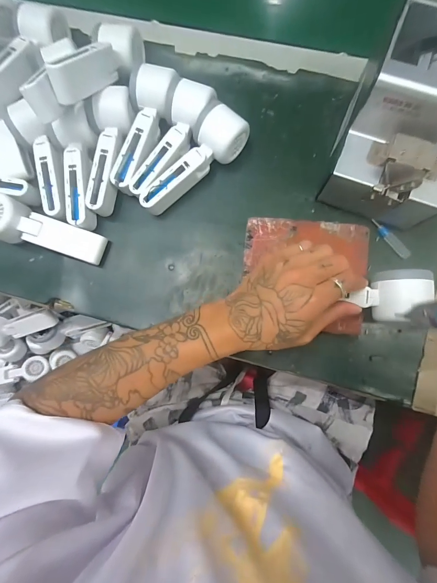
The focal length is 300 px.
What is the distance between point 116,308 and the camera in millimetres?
404

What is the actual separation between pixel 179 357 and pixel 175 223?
20.7cm

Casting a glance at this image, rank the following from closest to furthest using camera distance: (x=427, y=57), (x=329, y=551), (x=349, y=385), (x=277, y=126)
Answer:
(x=329, y=551)
(x=427, y=57)
(x=349, y=385)
(x=277, y=126)

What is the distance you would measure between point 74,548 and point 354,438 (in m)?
0.48

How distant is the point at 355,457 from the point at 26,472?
0.54 meters

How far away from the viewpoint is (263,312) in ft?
0.93

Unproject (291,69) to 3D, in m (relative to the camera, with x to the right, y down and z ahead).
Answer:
(0.101, -0.306, 0.417)

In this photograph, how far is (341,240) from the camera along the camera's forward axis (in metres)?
0.35

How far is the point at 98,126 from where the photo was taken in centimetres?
39.6

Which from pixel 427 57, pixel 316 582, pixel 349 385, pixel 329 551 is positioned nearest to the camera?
pixel 316 582

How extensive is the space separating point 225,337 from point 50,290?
27.5 cm

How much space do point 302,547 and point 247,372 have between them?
426 mm

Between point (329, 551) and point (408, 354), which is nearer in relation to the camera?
point (329, 551)

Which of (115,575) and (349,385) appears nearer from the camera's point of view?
(115,575)

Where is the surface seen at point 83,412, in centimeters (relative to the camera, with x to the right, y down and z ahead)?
(-13.0, 11.7, 29.0)

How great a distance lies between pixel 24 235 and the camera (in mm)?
392

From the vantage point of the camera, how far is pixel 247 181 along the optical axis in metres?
0.42

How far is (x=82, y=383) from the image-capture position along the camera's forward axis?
29.0cm

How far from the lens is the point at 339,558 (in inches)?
10.01

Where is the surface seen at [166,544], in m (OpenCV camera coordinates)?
(-0.039, 0.190, 0.226)

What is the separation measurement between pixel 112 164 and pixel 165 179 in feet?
0.25

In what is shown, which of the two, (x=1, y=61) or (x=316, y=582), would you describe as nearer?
(x=316, y=582)

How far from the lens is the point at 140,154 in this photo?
392 mm
